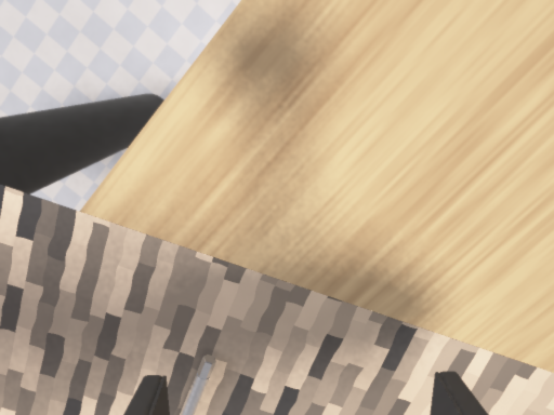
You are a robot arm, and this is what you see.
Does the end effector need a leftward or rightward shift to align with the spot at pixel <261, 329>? left
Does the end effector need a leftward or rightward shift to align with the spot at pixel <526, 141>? right
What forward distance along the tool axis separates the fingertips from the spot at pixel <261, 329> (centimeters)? ~7.1 cm
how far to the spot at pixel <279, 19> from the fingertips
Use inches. ~5.5 in
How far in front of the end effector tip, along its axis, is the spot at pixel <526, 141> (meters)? ~0.064 m
